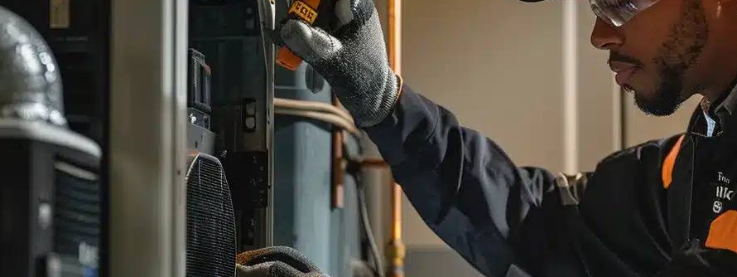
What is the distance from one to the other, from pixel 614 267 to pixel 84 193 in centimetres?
101

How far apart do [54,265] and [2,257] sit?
47mm

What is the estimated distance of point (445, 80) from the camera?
2.84 m

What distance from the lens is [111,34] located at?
4.21ft

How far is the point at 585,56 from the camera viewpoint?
279cm

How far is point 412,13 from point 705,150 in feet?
4.35

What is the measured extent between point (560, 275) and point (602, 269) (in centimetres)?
7

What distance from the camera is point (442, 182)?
189 cm

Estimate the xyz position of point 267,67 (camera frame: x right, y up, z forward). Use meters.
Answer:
(-0.14, 0.10, 1.68)

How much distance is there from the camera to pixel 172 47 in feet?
4.22

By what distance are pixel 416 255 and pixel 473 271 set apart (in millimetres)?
142

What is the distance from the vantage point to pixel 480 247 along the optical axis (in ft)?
6.45

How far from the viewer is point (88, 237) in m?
1.23

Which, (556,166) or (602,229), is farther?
(556,166)

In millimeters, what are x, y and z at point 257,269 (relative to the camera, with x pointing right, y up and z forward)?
(-145, -173, 1593)

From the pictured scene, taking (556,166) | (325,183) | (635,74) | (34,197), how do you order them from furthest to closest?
1. (556,166)
2. (325,183)
3. (635,74)
4. (34,197)

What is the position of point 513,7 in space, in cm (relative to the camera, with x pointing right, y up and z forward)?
(34, 31, 283)

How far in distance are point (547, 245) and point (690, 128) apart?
0.33 meters

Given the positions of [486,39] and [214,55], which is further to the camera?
[486,39]

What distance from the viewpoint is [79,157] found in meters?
1.19

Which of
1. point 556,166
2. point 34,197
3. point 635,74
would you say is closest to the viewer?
point 34,197

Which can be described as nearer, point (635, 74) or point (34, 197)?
point (34, 197)

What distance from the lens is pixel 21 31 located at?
1.15 meters
